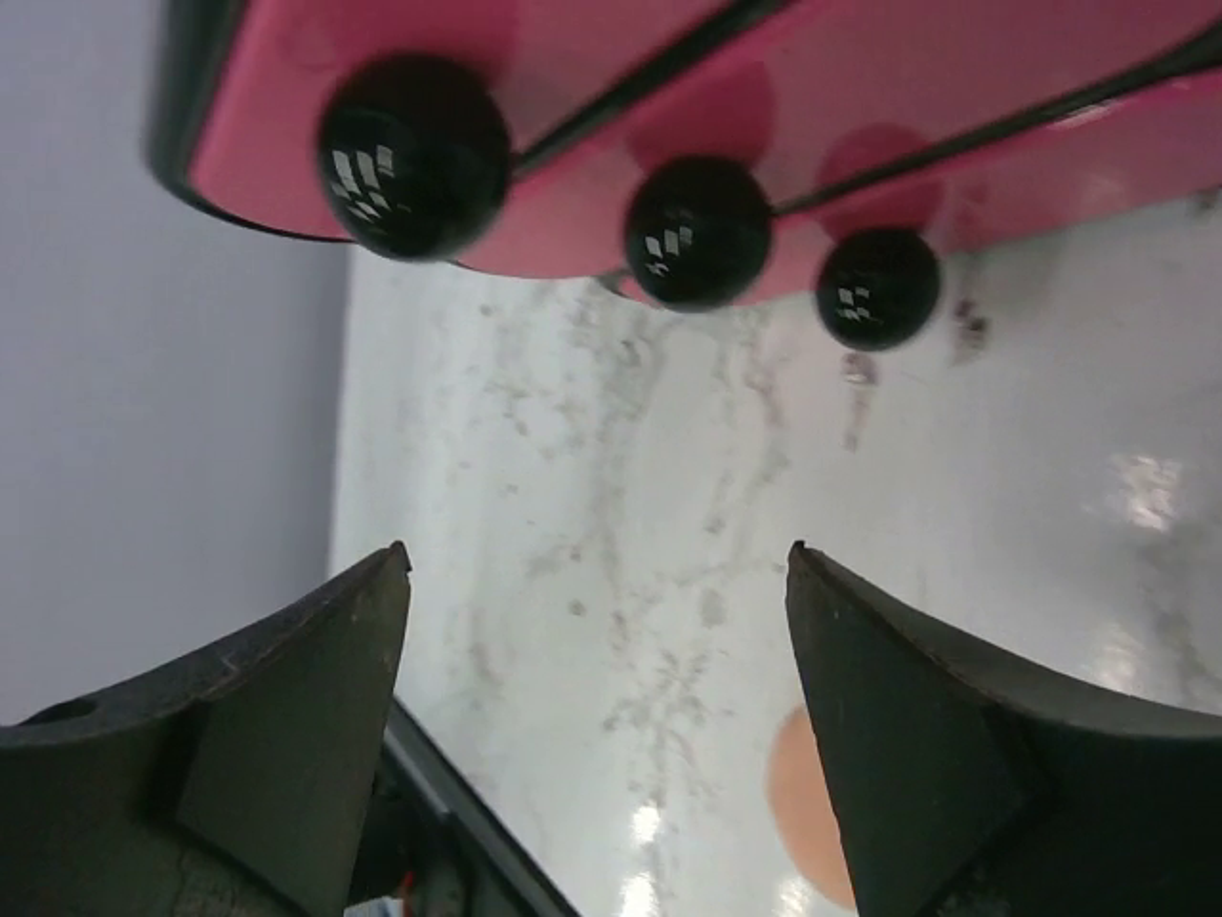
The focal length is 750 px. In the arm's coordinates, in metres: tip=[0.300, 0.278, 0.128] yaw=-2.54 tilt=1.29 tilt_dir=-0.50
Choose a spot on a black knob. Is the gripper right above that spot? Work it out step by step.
Black knob: at (413, 138)
Spot straight below the gripper: (929, 565)
Gap right in the picture ≈ 0.031 m (as if seen from straight overhead; perspective puts the point's pixel left of the landing spot)
Gap up in the picture ≈ 0.059 m
Picture right, in the arm's axes = (cos(yaw), sin(yaw)) = (cos(-2.54), sin(-2.54)) = (-0.824, -0.566)
Picture up, in the arm's axes = (-sin(yaw), cos(yaw)) = (0.566, -0.824)
Move = gap right * picture right + gap up * picture up = 0.031 * (-0.824, -0.566) + 0.059 * (0.566, -0.824) = (0.008, -0.066) m
New position = tip + move = (0.300, 0.278) + (0.008, -0.066) = (0.308, 0.212) m
Distance to move = sqrt(0.008^2 + (-0.066)^2) = 0.066 m
Lined up (within 0.02 m)? 0.066 >= 0.02, so no
